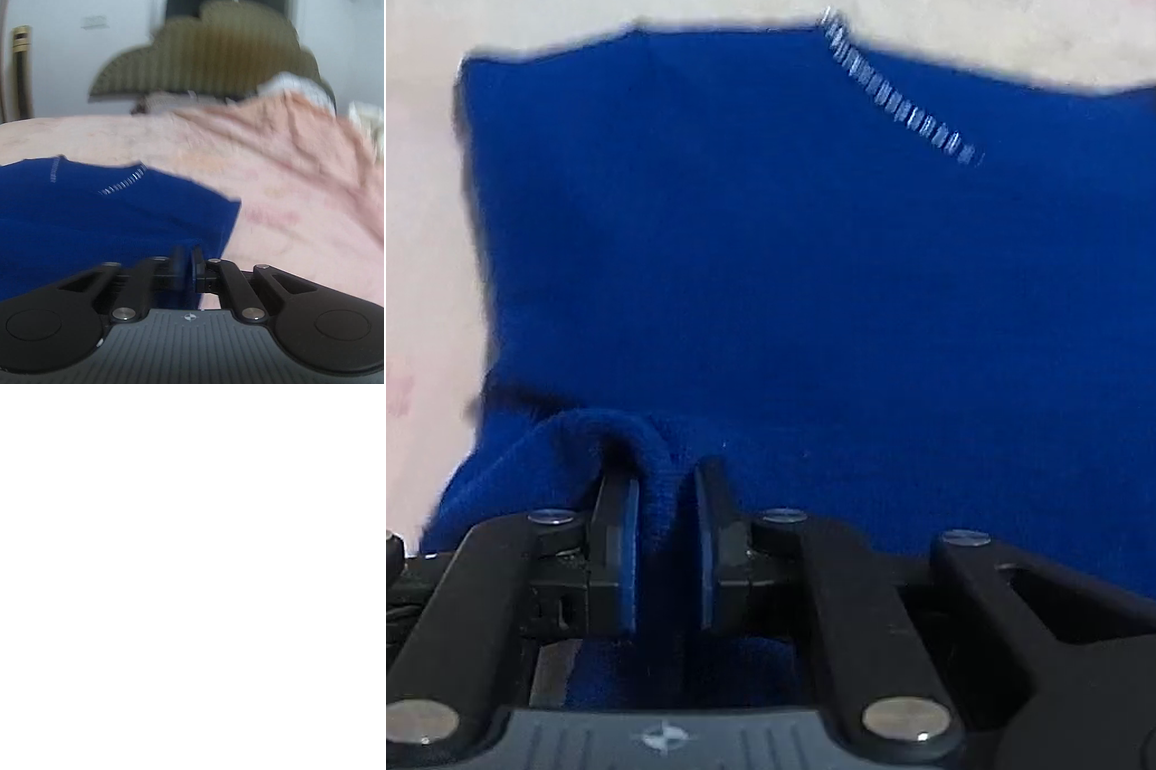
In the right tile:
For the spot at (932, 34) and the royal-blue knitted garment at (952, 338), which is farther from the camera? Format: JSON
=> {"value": "spot at (932, 34)"}
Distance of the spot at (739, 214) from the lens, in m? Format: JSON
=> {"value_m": 0.258}
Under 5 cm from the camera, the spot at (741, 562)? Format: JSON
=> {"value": false}
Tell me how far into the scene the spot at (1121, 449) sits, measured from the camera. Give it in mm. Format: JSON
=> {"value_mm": 228}
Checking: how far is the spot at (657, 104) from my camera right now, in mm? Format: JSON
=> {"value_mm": 290}
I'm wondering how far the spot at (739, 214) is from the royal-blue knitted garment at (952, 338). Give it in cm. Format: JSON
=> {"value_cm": 7.7}
